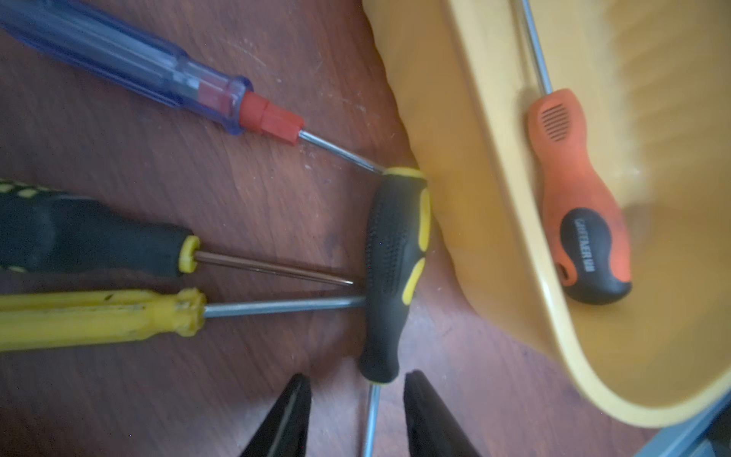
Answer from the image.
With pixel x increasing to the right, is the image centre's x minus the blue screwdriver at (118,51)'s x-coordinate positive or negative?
Positive
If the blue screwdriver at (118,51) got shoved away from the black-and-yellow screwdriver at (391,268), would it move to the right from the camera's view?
No
